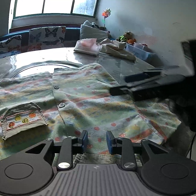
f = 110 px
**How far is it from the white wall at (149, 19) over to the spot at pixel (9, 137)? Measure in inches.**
86.9

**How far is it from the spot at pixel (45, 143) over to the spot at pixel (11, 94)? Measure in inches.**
8.4

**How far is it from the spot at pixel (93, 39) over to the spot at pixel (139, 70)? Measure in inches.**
10.5

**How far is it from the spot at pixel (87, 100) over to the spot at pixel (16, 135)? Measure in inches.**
6.0

